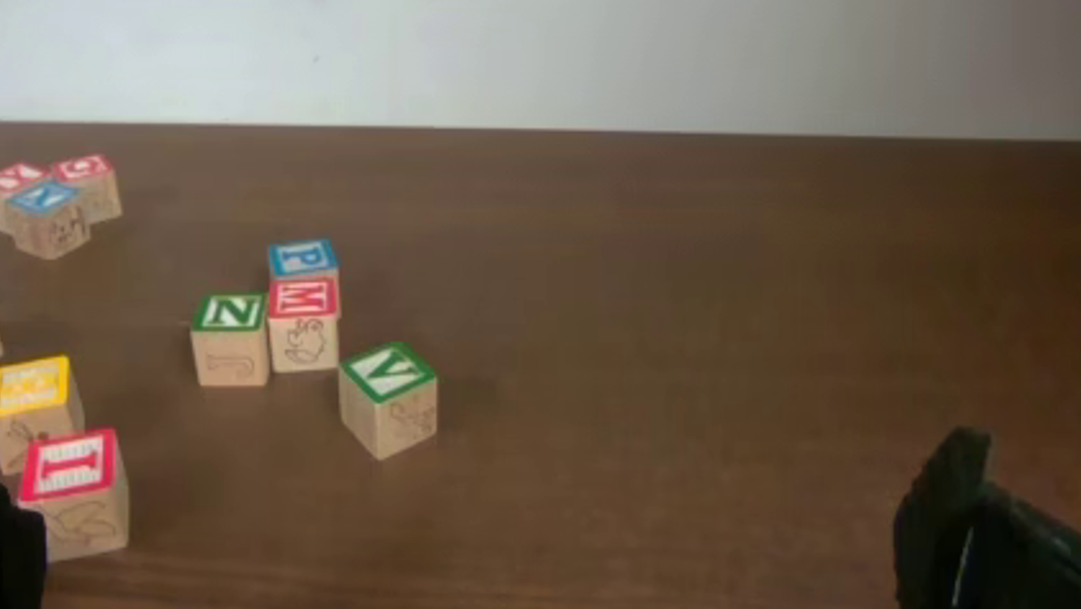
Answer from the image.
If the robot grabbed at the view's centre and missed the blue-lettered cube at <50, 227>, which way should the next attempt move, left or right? Left.
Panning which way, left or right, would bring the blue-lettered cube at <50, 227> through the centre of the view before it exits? Left.
